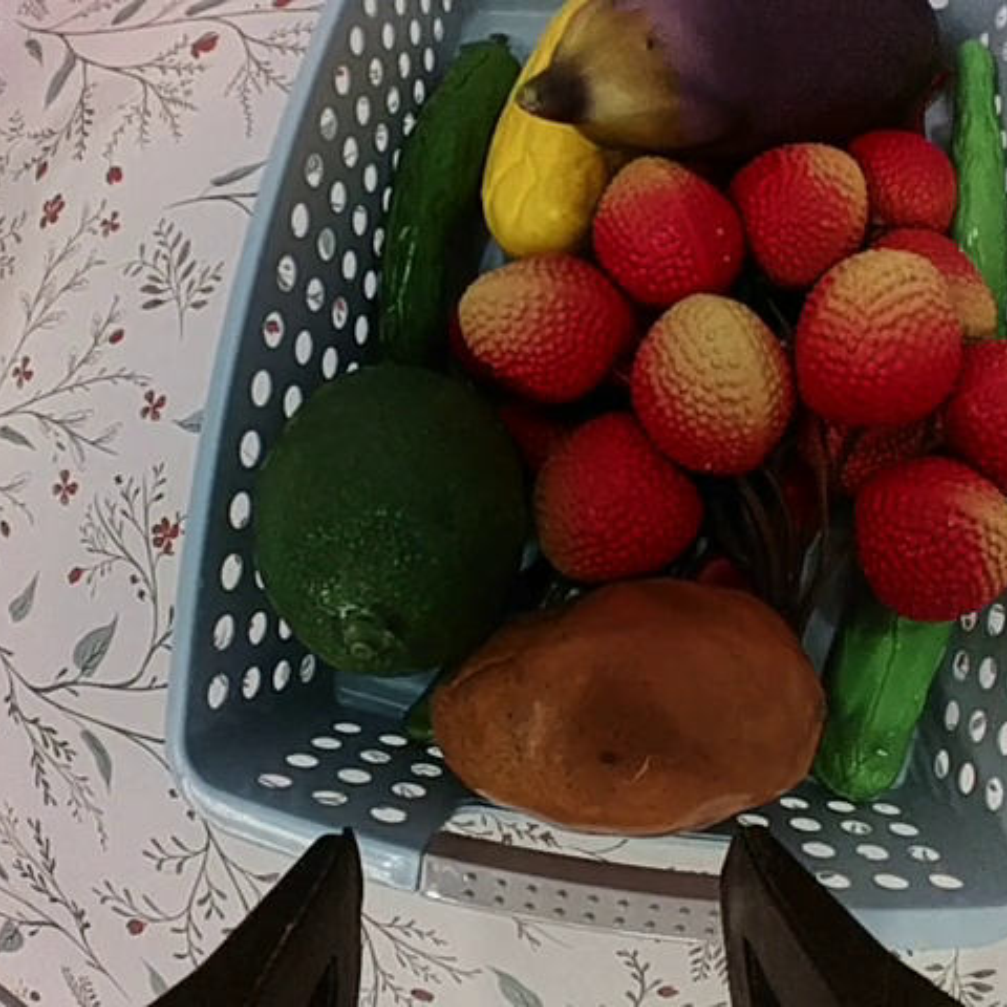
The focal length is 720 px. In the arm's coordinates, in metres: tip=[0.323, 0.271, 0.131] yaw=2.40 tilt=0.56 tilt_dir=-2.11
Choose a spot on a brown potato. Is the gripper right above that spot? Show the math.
Brown potato: at (632, 703)
Spot straight below the gripper: (565, 786)
Offset right in the picture ≈ 0.013 m
Offset up in the picture ≈ 0.017 m
Picture right, in the arm's axes = (cos(yaw), sin(yaw)) = (cos(2.40), sin(2.40)) = (-0.737, 0.675)
Picture up, in the arm's axes = (-sin(yaw), cos(yaw)) = (-0.675, -0.737)
Move = offset right × picture right + offset up × picture up = 0.013 × (-0.737, 0.675) + 0.017 × (-0.675, -0.737) = (-0.021, -0.004) m
New position = tip + move = (0.323, 0.271) + (-0.021, -0.004) = (0.302, 0.267) m
Distance to move = √((-0.021)² + (-0.004)²) = 0.021 m
Lined up (within 0.02 m)? 0.021 ≥ 0.02, so no
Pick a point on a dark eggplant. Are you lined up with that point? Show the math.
Dark eggplant: at (783, 59)
Spot straight below the gripper: (565, 786)
Offset right in the picture ≈ 0.058 m
Offset up in the picture ≈ 0.162 m
Picture right, in the arm's axes = (cos(yaw), sin(yaw)) = (cos(2.40), sin(2.40)) = (-0.737, 0.675)
Picture up, in the arm's axes = (-sin(yaw), cos(yaw)) = (-0.675, -0.737)
Move = offset right × picture right + offset up × picture up = 0.058 × (-0.737, 0.675) + 0.162 × (-0.675, -0.737) = (-0.152, -0.080) m
New position = tip + move = (0.323, 0.271) + (-0.152, -0.080) = (0.171, 0.191) m
Distance to move = √((-0.152)² + (-0.080)²) = 0.172 m
Lined up (within 0.02 m)? 0.172 ≥ 0.02, so no
